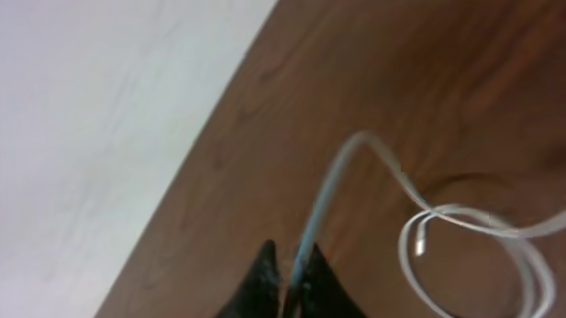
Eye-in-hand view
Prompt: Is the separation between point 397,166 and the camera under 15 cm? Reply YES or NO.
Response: NO

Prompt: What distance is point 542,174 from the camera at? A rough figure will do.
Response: about 0.23 m

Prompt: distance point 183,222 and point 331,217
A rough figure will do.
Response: about 0.32 m

